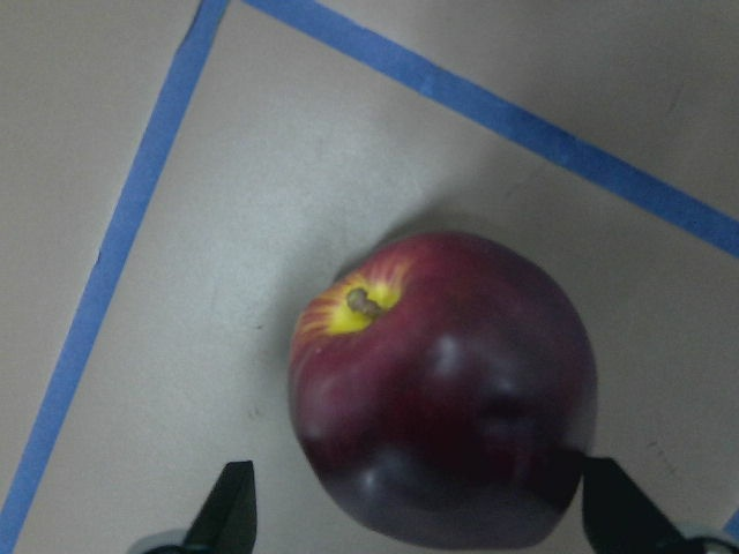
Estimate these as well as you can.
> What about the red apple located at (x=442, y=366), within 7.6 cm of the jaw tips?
yes
